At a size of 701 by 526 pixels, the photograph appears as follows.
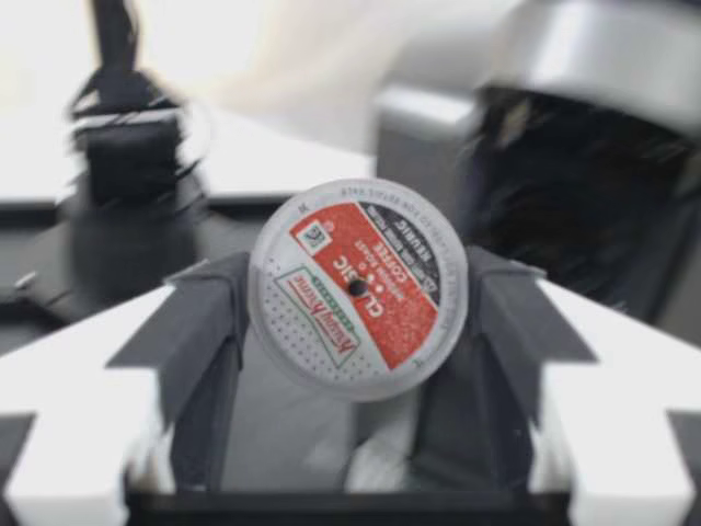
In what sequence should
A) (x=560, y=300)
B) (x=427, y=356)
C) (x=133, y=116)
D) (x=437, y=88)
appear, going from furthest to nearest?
1. (x=133, y=116)
2. (x=437, y=88)
3. (x=427, y=356)
4. (x=560, y=300)

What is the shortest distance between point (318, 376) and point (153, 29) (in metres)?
0.98

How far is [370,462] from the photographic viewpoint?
0.48 meters

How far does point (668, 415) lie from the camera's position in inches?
2.51

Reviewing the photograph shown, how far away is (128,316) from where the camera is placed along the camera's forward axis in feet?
0.28

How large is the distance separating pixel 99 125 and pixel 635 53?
1.445ft

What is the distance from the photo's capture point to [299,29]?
93.8cm

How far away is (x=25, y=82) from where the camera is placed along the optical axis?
92.8cm

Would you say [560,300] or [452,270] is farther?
[452,270]

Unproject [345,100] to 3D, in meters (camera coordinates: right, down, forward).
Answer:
(-0.002, -0.241, 0.972)

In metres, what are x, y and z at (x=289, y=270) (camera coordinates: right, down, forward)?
(-0.010, 0.000, 0.119)

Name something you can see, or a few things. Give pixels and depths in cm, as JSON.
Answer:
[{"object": "capsule", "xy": [356, 287], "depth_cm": 11.8}]

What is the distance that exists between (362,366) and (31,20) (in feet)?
3.09

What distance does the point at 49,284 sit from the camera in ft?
2.01

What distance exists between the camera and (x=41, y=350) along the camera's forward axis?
7.6 centimetres

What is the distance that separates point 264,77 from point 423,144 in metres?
0.66

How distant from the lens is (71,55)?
3.022 feet

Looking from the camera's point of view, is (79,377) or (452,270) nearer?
(79,377)
